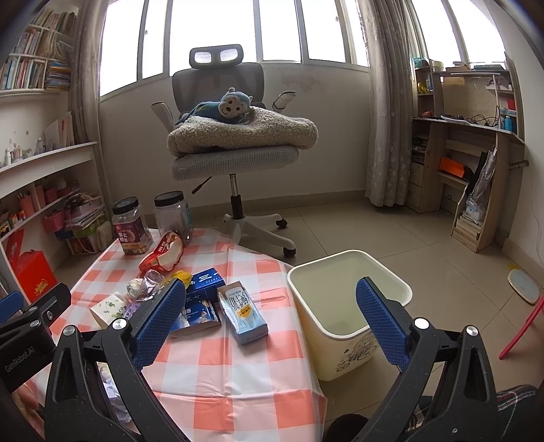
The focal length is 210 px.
Operator: What's the depth of the spot at pixel (116, 91) in this frame? Tell me briefly.
Robot: Roughly 99.0 cm from the viewpoint.
Operator: What's the depth of the spot at pixel (229, 281) in this frame? Tell me briefly.
Robot: Roughly 44.7 cm from the viewpoint.
Operator: What's the depth of the spot at pixel (139, 302) in this frame? Tell me briefly.
Robot: Roughly 30.6 cm from the viewpoint.
Operator: What's the depth of the spot at pixel (315, 123) in this frame? Tell me briefly.
Robot: Roughly 134.2 cm from the viewpoint.
